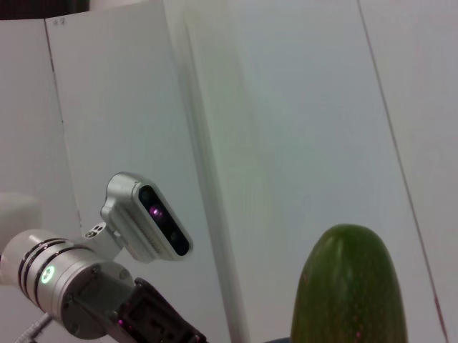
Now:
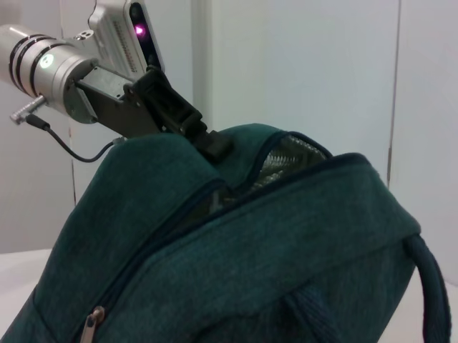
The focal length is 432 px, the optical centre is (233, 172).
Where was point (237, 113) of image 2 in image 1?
[265, 275]
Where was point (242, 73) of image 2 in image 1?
[261, 234]
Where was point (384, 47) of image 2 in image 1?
[401, 203]
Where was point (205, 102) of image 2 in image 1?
[230, 264]
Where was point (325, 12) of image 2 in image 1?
[331, 173]
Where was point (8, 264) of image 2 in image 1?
out of view
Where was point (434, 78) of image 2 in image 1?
out of view
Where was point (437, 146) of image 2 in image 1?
out of view
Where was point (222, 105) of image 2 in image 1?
[248, 266]
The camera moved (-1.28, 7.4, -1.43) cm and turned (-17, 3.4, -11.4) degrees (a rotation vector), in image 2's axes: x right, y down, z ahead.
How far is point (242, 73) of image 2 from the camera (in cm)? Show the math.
Same point in image 1: (261, 234)
Lens distortion: small
Without the rotation = (261, 234) rotated by (17, -3.4, 11.4) degrees = (235, 107)
Disparity in y = 107 - 73 = 34 px
Pixels from centre = 107 - 172 = -65 px
Depth = (focal length * move down - pixels from centre * move ahead) / disparity = (432 * 7.4 - (-65) * (-1.43)) / 34 = (3196.8 - 92.95) / 34 = 3103.85 / 34 = 91.3 cm
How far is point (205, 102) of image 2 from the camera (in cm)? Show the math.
Same point in image 1: (230, 264)
Lens distortion: small
Without the rotation = (230, 264) rotated by (17, -3.4, 11.4) degrees = (199, 130)
Disparity in y = 130 - 102 = 28 px
Pixels from centre = 130 - 172 = -42 px
Depth = (focal length * move down - pixels from centre * move ahead) / disparity = (432 * 7.4 - (-42) * (-1.43)) / 28 = (3196.8 - 60.06) / 28 = 3136.74 / 28 = 112.0 cm
